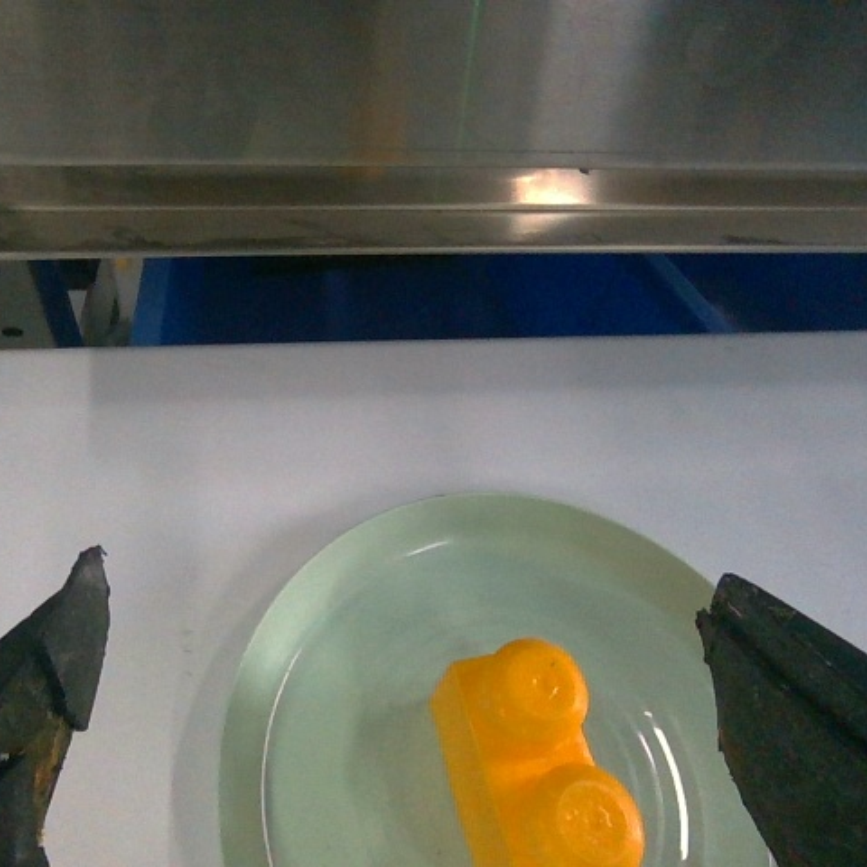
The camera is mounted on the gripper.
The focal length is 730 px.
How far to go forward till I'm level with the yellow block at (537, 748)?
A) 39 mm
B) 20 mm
A)
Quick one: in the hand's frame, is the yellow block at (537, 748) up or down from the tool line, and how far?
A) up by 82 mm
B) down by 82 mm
B)
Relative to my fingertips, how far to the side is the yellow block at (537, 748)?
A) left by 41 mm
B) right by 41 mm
B)
